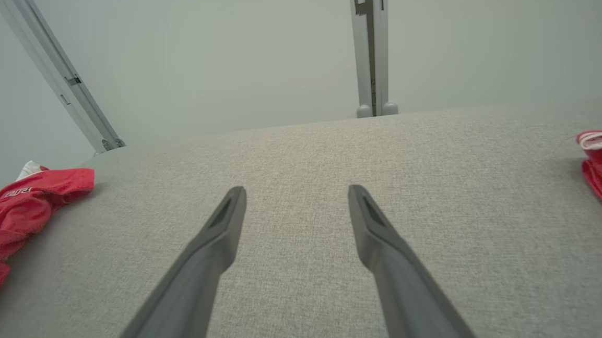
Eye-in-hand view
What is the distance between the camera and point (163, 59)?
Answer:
79.1 cm
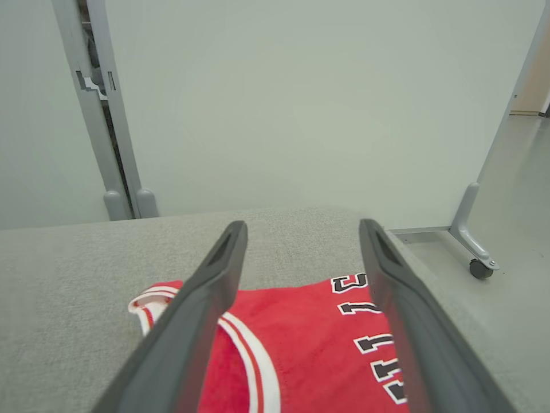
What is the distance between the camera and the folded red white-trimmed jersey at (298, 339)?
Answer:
18.9 cm
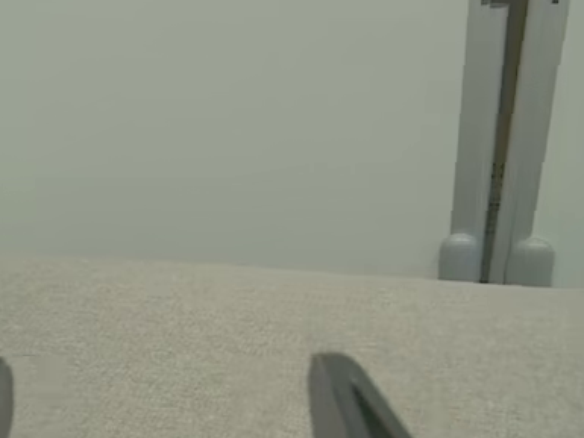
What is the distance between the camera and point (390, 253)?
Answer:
88.0 cm
